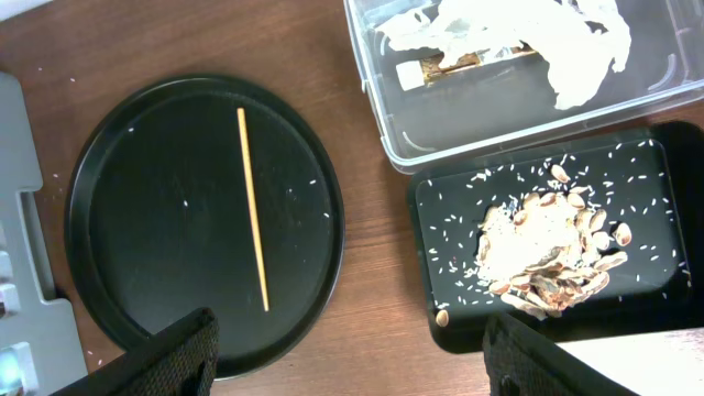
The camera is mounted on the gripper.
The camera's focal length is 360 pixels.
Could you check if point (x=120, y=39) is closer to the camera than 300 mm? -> no
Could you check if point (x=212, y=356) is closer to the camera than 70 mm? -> no
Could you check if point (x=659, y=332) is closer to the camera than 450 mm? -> yes
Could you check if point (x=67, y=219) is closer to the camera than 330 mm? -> no
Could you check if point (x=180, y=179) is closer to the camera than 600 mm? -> yes
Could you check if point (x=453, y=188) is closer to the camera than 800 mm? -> yes
